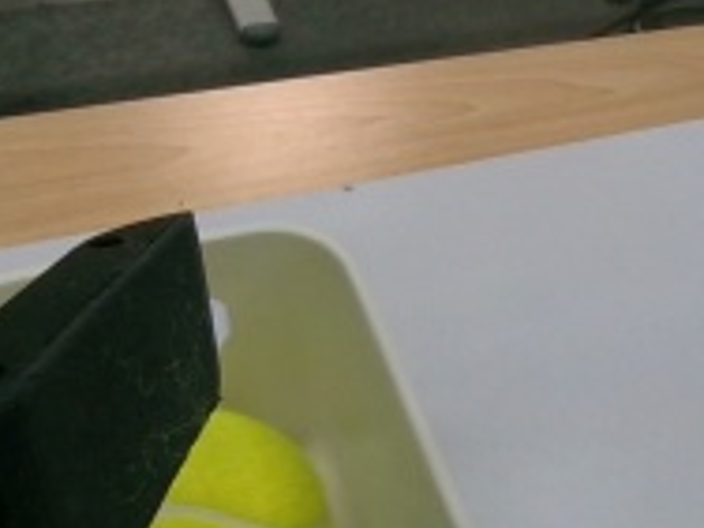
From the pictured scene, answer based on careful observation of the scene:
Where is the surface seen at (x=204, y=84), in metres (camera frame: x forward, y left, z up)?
(1.490, 0.242, 0.304)

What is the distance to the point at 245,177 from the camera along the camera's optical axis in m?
0.392

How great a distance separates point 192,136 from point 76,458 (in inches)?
13.58

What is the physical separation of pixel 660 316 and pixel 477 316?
76 millimetres

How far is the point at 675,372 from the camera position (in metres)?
0.296

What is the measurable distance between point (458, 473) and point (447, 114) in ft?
0.719

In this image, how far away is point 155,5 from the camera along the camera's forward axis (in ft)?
5.365

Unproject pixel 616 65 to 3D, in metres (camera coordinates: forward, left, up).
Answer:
(0.467, -0.155, 0.117)

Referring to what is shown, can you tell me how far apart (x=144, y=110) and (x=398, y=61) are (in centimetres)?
121.4

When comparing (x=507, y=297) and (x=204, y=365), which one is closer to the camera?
(x=204, y=365)

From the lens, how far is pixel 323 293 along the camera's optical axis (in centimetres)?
21.0

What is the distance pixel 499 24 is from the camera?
1.685 metres

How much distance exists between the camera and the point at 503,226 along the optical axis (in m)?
0.346

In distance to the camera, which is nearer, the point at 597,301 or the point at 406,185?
the point at 597,301

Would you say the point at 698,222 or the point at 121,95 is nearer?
the point at 698,222

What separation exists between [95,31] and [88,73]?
4.67 inches

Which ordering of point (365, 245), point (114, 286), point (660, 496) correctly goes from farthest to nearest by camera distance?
point (365, 245)
point (660, 496)
point (114, 286)

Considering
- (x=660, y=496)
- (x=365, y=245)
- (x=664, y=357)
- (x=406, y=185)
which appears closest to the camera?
(x=660, y=496)

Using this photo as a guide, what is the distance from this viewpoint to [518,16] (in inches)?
67.16

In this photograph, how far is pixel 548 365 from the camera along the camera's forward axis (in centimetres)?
29.8

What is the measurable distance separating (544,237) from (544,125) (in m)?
0.108

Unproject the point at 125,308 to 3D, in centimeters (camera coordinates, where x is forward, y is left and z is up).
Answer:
(8.3, 2.1, -0.5)

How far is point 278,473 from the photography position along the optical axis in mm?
205
